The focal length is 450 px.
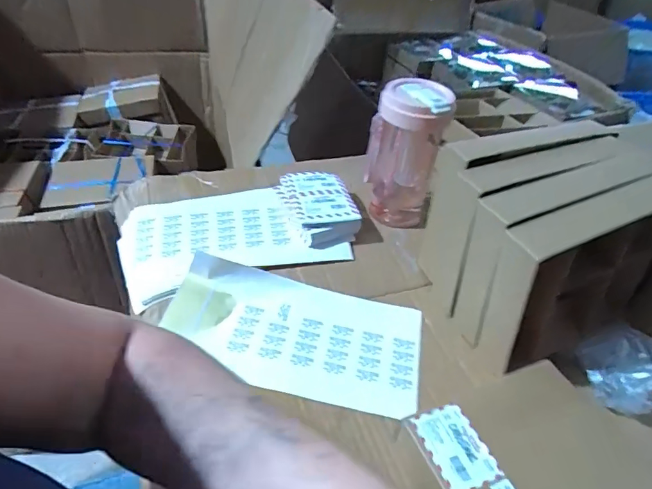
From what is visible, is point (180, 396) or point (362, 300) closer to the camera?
point (180, 396)

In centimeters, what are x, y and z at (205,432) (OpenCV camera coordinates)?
(-6.7, 10.5, 25.1)

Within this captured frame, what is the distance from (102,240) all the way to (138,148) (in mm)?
494

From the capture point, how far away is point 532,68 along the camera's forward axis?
1.49 metres

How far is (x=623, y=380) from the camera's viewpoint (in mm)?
406

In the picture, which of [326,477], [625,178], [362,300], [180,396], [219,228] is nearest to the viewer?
[326,477]

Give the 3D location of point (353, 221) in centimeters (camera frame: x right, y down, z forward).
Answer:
(3.5, -2.8, 56.2)

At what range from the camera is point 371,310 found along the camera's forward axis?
51.3 cm

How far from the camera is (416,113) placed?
1.643ft

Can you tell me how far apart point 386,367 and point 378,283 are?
0.395ft

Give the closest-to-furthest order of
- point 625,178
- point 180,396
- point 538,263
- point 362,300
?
point 180,396 → point 538,263 → point 625,178 → point 362,300

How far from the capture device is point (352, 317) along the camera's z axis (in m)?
0.50

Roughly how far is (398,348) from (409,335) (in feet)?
0.07

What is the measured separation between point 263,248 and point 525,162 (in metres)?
0.31

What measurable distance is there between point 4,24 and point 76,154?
0.39 m

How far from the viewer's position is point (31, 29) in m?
1.10

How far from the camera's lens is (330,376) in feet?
1.45

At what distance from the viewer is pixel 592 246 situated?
37.1 centimetres

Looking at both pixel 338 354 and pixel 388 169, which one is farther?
pixel 388 169

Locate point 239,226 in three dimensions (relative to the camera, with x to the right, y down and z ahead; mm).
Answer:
(-111, -23, 579)

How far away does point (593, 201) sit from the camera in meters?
0.40

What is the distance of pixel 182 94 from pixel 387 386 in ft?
3.99
